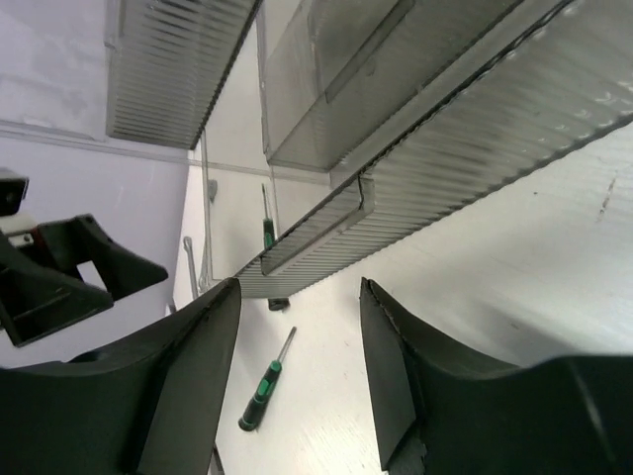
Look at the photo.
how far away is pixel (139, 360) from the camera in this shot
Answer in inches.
Estimated at 2.8 in.
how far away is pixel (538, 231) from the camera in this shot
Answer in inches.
Estimated at 6.3 in.
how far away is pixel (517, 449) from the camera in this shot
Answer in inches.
Estimated at 1.7 in.
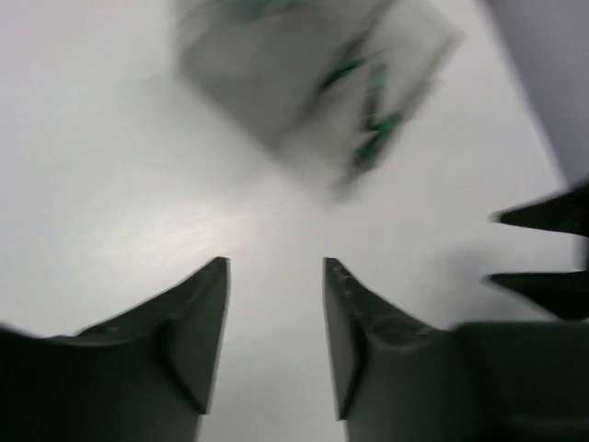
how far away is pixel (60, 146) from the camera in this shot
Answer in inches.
Estimated at 15.4 in.
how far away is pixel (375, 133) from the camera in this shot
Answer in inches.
Estimated at 19.6 in.
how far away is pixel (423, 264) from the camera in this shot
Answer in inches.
Estimated at 18.9 in.
